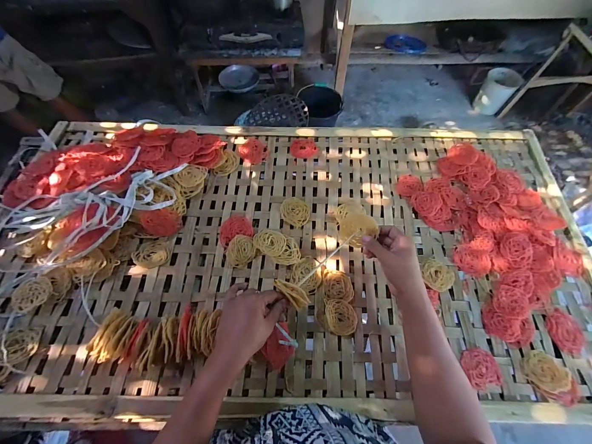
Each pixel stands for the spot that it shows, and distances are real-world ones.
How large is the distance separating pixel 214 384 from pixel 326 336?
0.204m

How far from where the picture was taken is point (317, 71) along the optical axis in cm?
220.9

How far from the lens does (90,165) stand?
0.549 meters

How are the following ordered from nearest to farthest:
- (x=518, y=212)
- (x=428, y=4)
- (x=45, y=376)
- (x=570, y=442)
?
1. (x=45, y=376)
2. (x=518, y=212)
3. (x=570, y=442)
4. (x=428, y=4)

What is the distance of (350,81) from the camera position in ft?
7.325

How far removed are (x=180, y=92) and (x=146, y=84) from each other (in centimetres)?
25.9

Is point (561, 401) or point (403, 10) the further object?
point (403, 10)

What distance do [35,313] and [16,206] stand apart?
0.235 meters

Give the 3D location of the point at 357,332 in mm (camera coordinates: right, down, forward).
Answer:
(110, 197, 477)

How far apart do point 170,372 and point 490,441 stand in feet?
1.540

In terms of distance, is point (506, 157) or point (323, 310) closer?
point (323, 310)

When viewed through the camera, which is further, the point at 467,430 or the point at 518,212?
the point at 518,212

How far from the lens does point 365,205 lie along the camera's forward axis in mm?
589

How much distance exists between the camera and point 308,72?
2.193m

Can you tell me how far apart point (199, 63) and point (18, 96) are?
1015mm

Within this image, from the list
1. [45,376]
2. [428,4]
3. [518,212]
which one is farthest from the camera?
[428,4]

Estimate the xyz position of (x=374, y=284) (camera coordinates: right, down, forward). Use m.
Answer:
(0.151, 0.120, 0.514)

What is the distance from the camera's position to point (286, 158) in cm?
64.4

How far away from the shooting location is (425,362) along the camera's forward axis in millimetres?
389

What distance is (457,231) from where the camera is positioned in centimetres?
57.1

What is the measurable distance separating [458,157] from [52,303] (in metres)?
0.879

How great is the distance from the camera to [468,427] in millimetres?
346

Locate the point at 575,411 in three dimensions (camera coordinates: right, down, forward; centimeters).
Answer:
(44.7, 30.2, 42.7)
